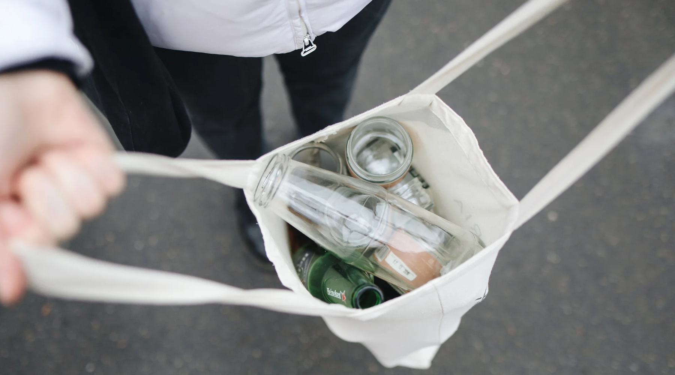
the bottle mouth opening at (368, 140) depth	55.3 cm
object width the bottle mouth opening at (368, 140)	7.4 cm
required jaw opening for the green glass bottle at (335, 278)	4.9 cm
